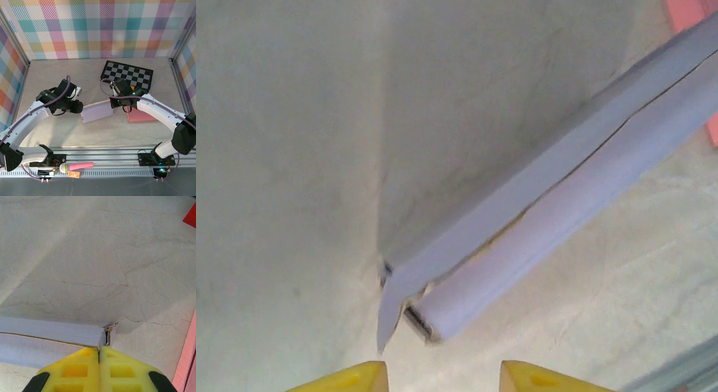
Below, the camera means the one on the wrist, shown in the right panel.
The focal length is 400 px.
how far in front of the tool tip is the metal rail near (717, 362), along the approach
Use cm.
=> Close to 18.1 centimeters.
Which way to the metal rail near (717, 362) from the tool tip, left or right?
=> Right, I think.
